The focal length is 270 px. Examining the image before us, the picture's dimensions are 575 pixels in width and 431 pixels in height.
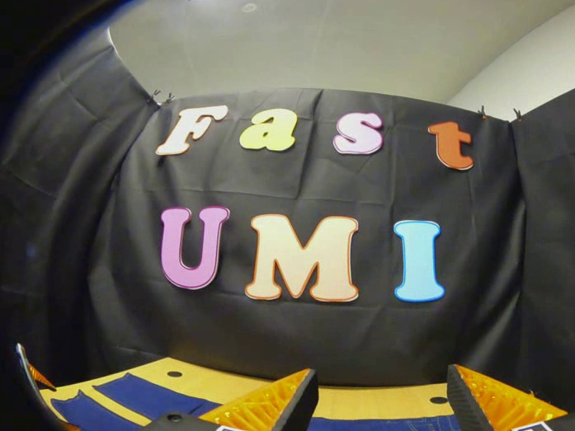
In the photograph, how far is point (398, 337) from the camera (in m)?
0.694

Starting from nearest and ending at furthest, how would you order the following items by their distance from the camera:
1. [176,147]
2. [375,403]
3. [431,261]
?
1. [375,403]
2. [431,261]
3. [176,147]

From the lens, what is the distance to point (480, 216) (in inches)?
29.59

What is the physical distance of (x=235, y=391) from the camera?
631mm

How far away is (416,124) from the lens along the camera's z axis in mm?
915

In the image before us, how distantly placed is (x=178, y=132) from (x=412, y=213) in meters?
1.032

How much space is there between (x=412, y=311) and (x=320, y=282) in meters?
0.316

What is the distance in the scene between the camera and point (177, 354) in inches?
33.35

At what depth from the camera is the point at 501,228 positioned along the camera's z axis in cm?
73.4

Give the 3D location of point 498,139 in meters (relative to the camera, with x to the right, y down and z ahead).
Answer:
(0.864, -0.432, 0.838)

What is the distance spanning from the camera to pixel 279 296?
813 millimetres

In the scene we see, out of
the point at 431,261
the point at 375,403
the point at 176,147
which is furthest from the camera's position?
the point at 176,147

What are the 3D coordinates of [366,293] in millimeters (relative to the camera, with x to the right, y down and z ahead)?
(240, 279, 761)

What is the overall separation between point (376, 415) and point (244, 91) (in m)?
1.432

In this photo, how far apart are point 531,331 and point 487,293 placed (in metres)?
0.281

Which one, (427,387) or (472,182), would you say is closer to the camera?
(427,387)

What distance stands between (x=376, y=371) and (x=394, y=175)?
772 mm

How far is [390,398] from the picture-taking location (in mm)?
548

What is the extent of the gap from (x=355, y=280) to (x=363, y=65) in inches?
80.29

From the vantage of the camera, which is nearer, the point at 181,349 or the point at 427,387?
the point at 427,387

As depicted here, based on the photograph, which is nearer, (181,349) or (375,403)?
(375,403)

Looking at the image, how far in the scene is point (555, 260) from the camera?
53.9cm

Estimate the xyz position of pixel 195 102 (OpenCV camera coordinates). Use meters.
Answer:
(-0.485, -0.599, 1.093)
